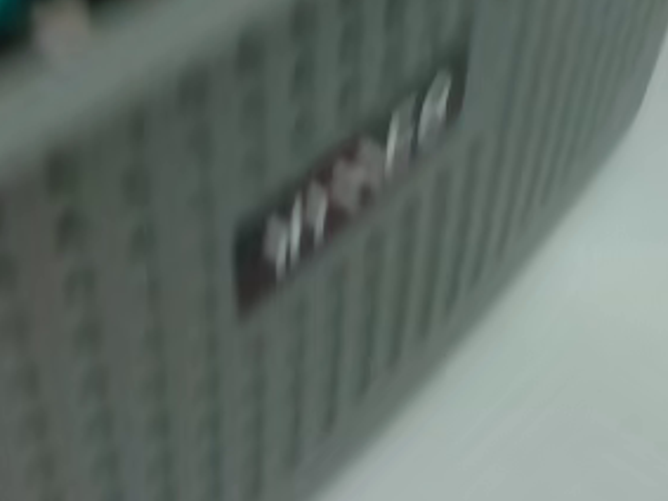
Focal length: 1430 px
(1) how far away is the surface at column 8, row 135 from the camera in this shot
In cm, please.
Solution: Roughly 14.4 cm.
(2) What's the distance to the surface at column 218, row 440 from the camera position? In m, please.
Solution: Roughly 0.233 m.
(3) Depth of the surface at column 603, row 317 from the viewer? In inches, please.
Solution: Roughly 13.4 in.
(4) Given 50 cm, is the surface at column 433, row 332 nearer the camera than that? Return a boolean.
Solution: True
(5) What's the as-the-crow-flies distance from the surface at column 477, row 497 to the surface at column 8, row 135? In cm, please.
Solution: Roughly 18.3 cm.
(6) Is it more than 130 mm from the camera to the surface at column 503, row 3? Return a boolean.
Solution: True
